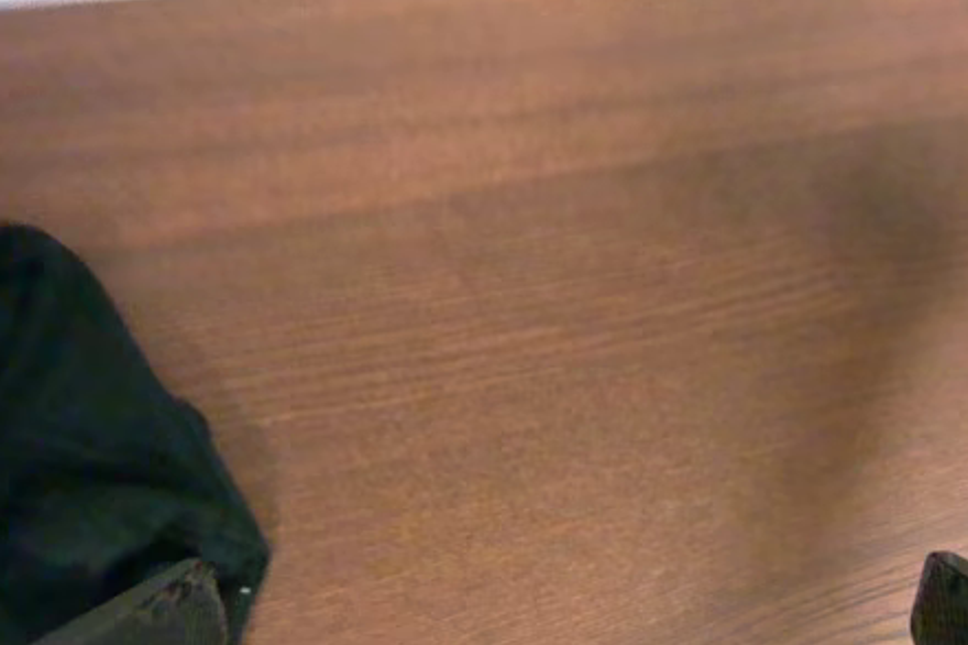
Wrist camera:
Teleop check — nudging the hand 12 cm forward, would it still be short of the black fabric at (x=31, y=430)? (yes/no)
Yes
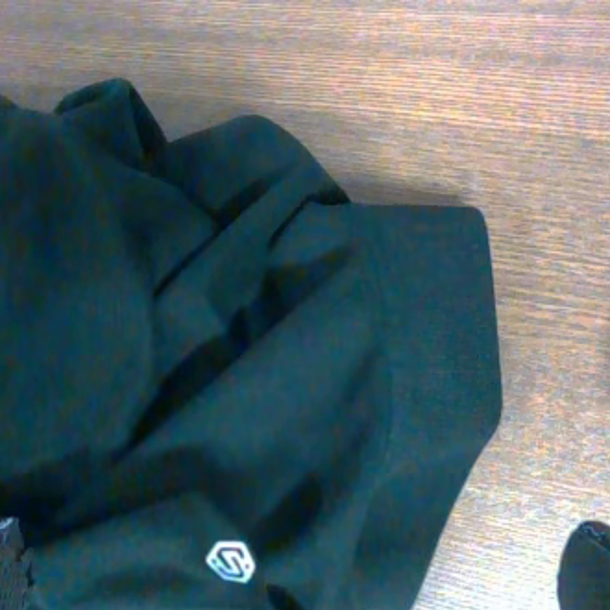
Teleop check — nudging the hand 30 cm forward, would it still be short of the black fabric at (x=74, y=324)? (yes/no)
No
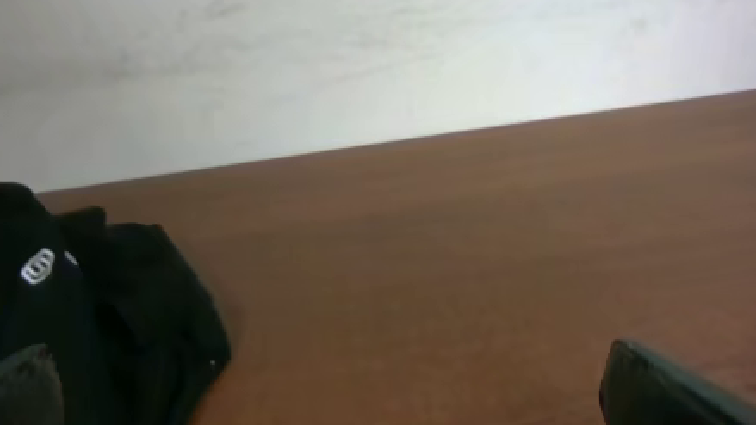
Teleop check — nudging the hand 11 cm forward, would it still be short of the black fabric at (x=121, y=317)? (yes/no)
Yes
